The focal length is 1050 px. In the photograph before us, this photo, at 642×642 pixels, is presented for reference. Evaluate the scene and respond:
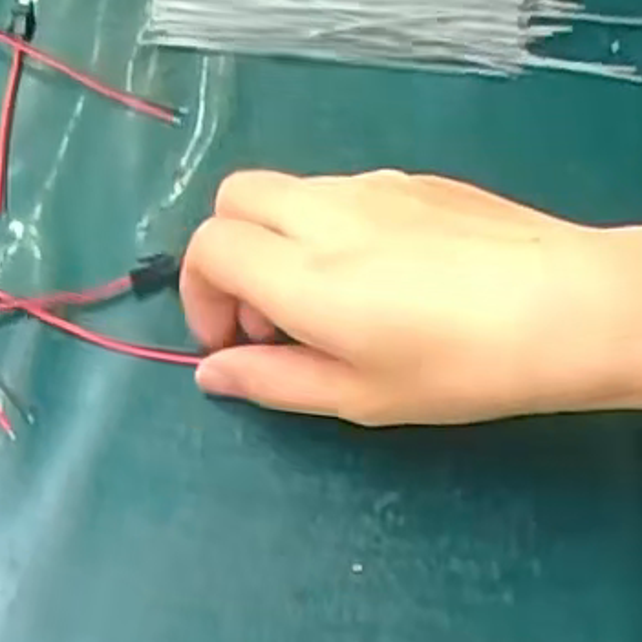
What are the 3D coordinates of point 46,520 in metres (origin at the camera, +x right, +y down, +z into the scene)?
(-0.082, 0.060, 0.306)

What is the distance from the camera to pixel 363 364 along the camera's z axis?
11.10 inches

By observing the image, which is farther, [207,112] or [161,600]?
[207,112]

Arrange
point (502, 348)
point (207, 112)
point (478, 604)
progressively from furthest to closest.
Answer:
1. point (207, 112)
2. point (478, 604)
3. point (502, 348)

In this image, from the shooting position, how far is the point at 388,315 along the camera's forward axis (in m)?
0.271

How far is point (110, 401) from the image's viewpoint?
12.97 inches

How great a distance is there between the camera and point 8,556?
29.9 cm

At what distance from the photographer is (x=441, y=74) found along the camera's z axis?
421 millimetres

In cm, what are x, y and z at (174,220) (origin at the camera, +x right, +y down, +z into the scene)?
(-5.1, -3.5, 36.7)

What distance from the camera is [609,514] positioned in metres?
0.315

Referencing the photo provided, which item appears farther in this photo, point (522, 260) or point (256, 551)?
point (256, 551)

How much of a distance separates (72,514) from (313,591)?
75mm

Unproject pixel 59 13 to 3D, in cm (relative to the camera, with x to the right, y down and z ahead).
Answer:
(-10.6, -12.5, 42.2)

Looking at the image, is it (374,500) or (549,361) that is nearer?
(549,361)

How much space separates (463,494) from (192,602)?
0.087m

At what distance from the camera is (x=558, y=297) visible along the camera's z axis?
0.275 m

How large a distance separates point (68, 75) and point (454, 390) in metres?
0.208

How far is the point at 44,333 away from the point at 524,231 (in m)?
0.156

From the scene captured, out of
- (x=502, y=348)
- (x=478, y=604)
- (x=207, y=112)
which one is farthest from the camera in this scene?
(x=207, y=112)

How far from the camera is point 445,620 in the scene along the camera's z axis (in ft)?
0.989

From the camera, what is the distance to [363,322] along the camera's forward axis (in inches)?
10.78

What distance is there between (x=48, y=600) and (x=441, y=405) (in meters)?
0.125

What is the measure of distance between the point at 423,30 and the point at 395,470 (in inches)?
7.40
